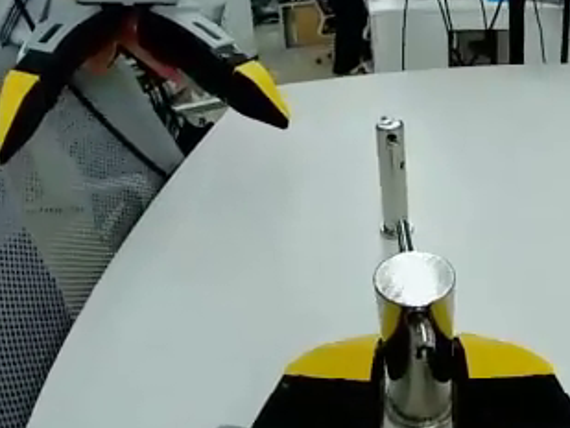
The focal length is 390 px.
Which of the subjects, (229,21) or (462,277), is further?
(229,21)

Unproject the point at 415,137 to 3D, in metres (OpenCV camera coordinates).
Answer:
(0.110, -0.065, 0.312)

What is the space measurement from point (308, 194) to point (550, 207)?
15.6cm

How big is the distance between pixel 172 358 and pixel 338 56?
3684mm

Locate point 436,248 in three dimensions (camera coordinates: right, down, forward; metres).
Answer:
(0.077, 0.019, 0.190)

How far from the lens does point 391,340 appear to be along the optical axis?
96 millimetres

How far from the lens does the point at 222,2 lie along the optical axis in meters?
3.47

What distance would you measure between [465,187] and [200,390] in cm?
19.6

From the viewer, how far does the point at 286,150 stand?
0.34 meters

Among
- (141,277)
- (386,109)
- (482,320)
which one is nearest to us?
(482,320)

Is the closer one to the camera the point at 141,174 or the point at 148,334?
the point at 148,334

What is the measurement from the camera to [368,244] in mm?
206

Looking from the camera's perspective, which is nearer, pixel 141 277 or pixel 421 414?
pixel 421 414

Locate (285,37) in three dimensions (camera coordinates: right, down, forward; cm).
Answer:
(-9.1, -230.5, 484.6)

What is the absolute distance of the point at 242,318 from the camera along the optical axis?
179 mm

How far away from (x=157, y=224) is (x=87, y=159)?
8.3 centimetres

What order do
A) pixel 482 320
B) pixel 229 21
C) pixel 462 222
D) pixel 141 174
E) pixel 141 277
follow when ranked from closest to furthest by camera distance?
pixel 482 320, pixel 462 222, pixel 141 277, pixel 141 174, pixel 229 21

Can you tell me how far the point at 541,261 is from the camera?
0.16 metres

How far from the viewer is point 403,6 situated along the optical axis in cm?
167.6

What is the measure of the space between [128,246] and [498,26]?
195.5 centimetres

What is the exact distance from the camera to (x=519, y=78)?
1.366 feet

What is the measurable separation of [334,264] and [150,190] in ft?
0.65

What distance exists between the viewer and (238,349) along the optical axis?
164 mm
